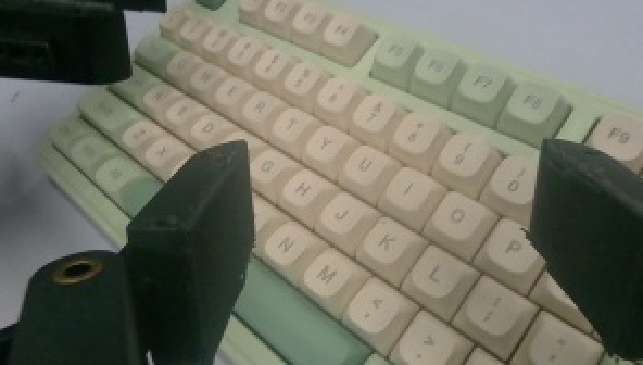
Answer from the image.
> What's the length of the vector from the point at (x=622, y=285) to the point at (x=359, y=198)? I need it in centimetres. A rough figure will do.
10 cm
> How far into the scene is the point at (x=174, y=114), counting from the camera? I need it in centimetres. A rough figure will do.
21 cm
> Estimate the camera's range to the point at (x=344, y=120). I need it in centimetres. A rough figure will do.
18 cm
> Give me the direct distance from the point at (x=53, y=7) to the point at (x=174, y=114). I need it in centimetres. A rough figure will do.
7 cm
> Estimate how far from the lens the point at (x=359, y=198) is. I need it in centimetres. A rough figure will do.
17 cm
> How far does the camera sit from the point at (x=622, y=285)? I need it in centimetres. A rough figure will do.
7 cm
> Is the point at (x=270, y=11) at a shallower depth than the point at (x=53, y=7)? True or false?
False
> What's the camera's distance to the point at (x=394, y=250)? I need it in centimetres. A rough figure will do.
15 cm
